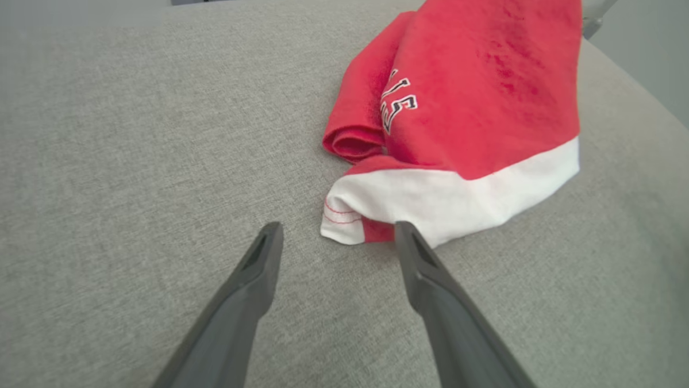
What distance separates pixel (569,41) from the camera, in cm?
16.7 cm
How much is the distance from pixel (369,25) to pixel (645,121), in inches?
14.5 in
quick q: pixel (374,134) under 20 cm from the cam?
Yes
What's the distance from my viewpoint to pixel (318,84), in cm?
20.2 cm
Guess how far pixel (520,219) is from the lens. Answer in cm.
18.2 cm
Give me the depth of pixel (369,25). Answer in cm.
27.3 cm
